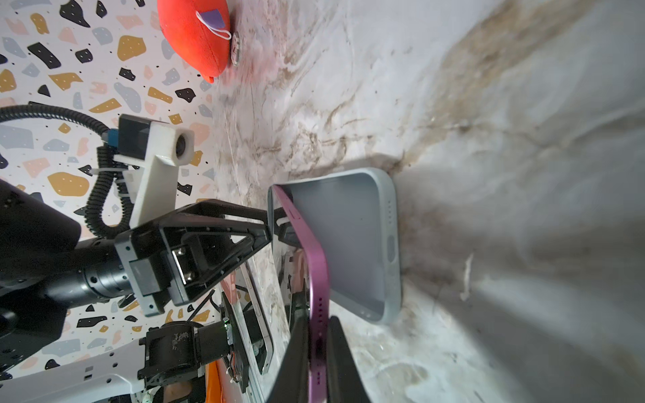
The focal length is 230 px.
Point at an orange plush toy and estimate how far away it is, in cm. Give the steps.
Location: (196, 21)
Opposite edges: (168, 41), (229, 41)
Size in pixels = 229 − 168 = 61 px
Actual size ≈ 8.2 cm
Depth = focal length × actual size / size in pixels = 230 × 8.2 / 61 = 30.9 cm
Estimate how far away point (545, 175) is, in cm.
6.5
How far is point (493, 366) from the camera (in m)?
0.078
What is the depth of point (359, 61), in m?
0.124
